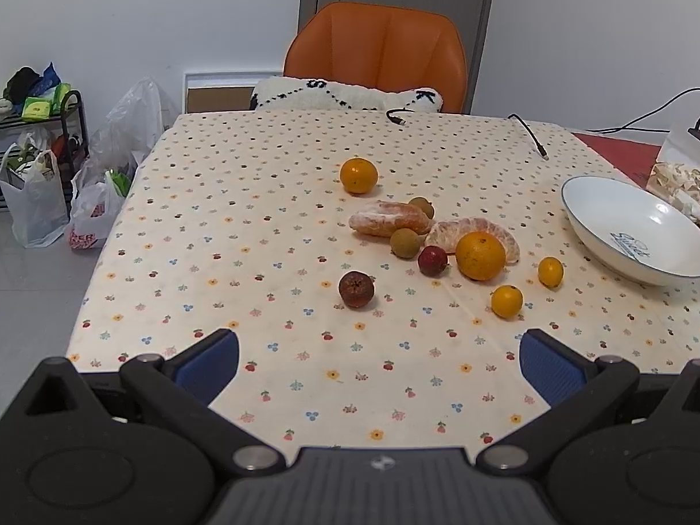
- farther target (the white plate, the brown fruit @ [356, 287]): The white plate
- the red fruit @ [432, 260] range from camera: 34 cm
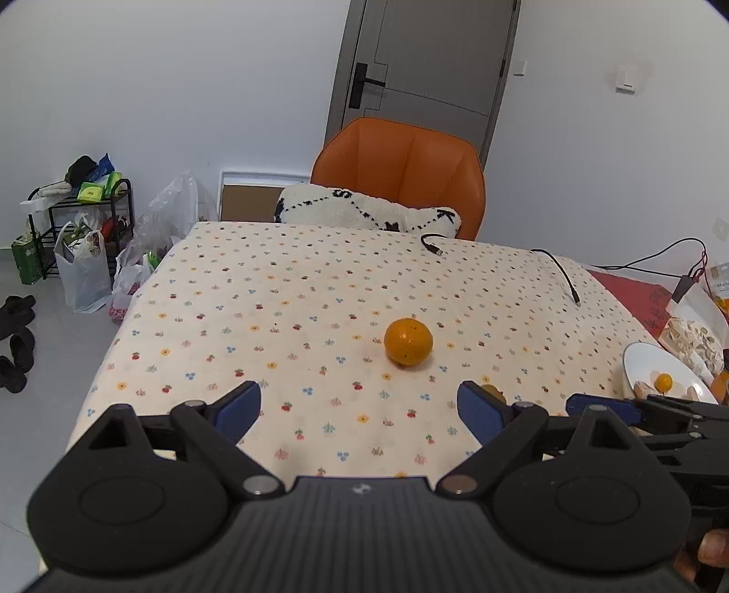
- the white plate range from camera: 30 cm
